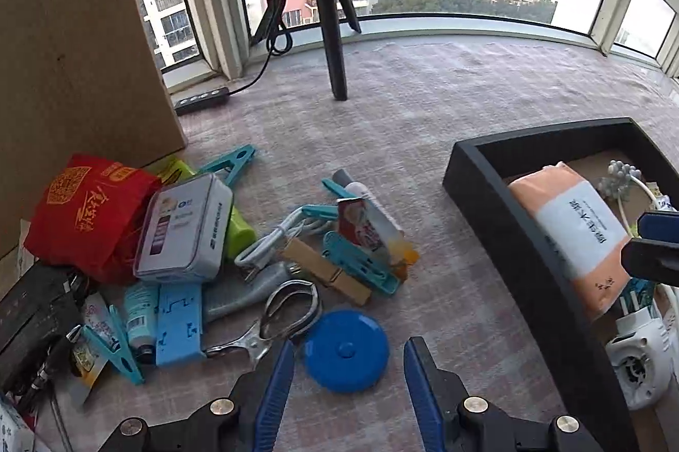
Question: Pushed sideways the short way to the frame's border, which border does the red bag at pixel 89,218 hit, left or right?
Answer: left

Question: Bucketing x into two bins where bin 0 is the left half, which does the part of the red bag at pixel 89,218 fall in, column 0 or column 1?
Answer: column 0

